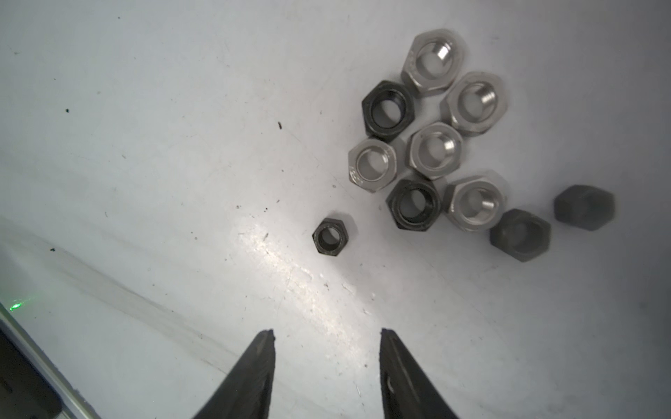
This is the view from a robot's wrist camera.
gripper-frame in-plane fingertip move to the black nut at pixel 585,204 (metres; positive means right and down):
[0.116, -0.042]
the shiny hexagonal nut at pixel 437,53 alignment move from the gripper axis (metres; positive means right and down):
[0.051, -0.100]
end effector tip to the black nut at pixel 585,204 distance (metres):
0.129
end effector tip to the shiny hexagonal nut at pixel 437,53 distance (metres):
0.134
